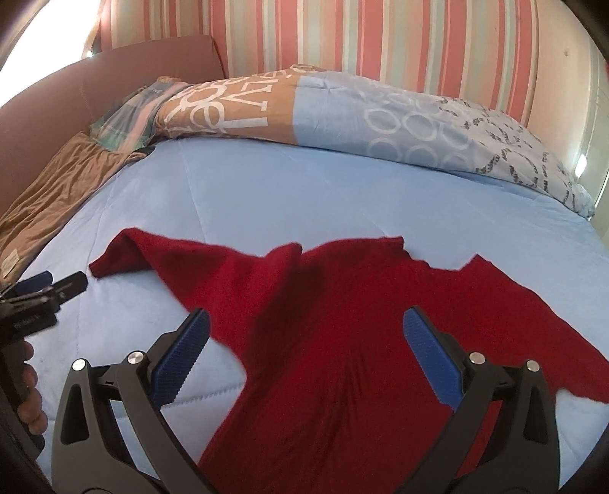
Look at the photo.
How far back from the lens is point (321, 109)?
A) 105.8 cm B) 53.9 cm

B

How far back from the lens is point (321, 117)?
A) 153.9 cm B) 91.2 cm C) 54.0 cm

C

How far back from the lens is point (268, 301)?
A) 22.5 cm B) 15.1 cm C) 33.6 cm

A

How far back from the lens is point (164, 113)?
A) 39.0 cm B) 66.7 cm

B

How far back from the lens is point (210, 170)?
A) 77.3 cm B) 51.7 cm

B

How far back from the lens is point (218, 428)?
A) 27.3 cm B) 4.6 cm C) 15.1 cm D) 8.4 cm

C

